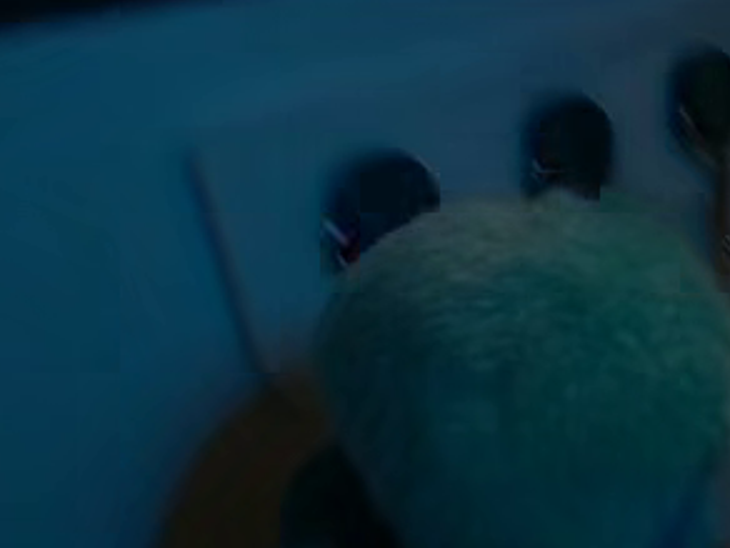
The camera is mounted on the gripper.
Q: Tell me the distance from the viewpoint to the pompom seen at (x=526, y=409). Use millimetres. Digits only.
A: 69
Q: I want to know how far the hooks seen at (x=716, y=133) is from the camera. Use millimetres. Digits only.
A: 187
Q: need distance point (x=313, y=206) to the pompom seen at (x=526, y=409)
Use millimetres. Digits only.
A: 80
Q: What's the camera depth reading for point (x=178, y=268) (millimetres)? Digits only.
A: 134
Q: Please report the distance between the lens and point (x=41, y=391). Use millimetres. Digits only.
A: 125
Q: Figure out the depth difference between point (x=668, y=43) and the closer point (x=541, y=416)
Use millimetres. Digits only.
A: 112
Q: Camera-to-point (x=633, y=31) range (millimetres)? Digits only.
A: 176
Q: Depth estimate for point (x=313, y=206), please. Use millimetres. Digits only.
A: 144
